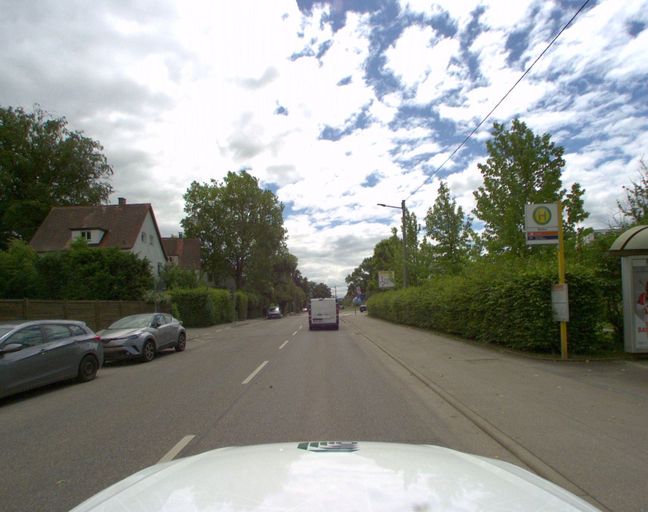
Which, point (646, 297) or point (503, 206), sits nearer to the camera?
point (646, 297)

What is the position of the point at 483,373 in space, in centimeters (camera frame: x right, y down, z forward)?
(315, 228, 702)

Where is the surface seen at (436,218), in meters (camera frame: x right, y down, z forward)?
(6.44, -2.05, 21.56)

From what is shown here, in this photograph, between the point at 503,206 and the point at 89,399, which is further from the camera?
the point at 503,206

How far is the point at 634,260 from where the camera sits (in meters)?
7.76

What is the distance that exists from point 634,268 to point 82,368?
40.0 ft

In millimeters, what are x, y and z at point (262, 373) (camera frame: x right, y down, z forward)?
(-1370, 2585, 7938)

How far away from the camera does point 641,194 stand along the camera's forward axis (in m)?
18.0

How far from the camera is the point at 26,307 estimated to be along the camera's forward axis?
12062mm

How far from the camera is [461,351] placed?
1006cm

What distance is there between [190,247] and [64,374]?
48.1 m

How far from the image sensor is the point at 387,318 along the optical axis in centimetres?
2960

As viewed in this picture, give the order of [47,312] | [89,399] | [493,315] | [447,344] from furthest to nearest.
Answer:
[47,312] → [447,344] → [493,315] → [89,399]

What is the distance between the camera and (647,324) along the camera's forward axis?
25.0 ft

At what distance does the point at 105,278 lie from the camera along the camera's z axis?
19.5 metres

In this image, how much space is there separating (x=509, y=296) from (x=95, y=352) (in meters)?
10.4

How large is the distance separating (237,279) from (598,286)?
185 ft

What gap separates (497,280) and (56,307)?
15195mm

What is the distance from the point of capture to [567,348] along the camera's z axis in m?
8.19

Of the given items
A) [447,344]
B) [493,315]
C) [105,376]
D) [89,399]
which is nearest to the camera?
[89,399]

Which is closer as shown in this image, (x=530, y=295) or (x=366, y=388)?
(x=366, y=388)

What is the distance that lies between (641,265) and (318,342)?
33.1 ft

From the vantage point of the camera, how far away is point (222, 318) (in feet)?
113
